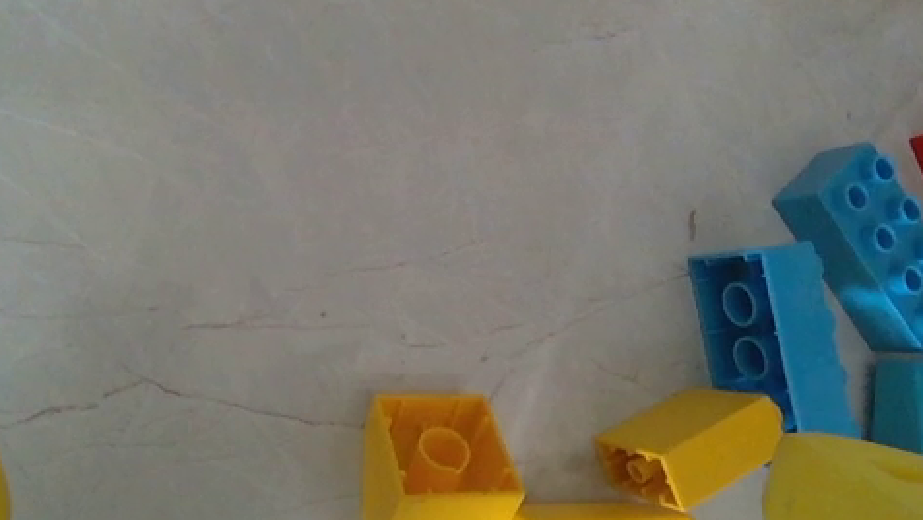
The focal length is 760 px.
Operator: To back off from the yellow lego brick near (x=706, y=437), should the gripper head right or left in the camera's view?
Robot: left
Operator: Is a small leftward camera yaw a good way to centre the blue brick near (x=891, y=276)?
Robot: no
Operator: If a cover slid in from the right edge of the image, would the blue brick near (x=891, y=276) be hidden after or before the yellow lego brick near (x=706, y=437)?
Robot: before
